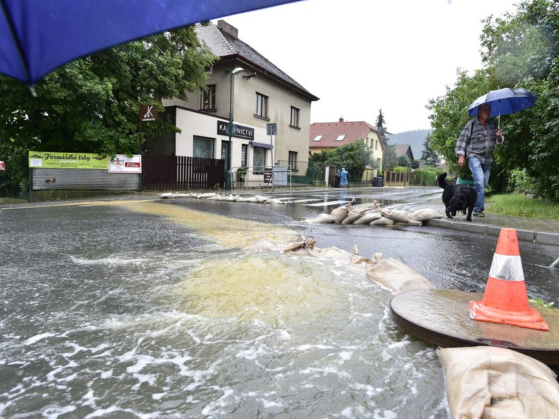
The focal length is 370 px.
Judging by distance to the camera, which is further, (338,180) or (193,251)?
(338,180)

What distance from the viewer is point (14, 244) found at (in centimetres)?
474

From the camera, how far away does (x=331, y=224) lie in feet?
23.7

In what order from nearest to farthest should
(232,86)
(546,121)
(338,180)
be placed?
1. (546,121)
2. (232,86)
3. (338,180)

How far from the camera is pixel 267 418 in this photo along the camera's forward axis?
151 centimetres

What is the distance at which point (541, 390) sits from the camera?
1.43 metres

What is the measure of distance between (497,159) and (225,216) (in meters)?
7.86

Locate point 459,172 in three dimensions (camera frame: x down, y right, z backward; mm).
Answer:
(-1791, 8690, -17805)

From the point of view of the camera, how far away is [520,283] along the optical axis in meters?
2.29

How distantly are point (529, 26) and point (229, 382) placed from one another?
545 inches

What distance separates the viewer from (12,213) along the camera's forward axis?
26.7ft

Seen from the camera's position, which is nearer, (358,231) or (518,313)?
(518,313)

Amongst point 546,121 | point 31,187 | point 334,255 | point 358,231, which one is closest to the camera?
point 334,255

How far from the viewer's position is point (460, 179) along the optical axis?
8.16 m

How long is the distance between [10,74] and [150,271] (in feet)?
6.92

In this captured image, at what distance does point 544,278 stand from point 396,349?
242 cm

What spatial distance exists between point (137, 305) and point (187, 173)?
611 inches

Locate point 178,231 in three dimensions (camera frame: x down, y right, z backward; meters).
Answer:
(0.35, -1.60, -5.89)

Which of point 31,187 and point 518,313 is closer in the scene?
point 518,313

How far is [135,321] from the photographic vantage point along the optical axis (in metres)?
2.42

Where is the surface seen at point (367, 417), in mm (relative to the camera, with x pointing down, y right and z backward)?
(858, 365, -1523)

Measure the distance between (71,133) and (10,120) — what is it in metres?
1.90

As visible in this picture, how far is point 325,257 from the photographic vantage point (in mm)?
4185
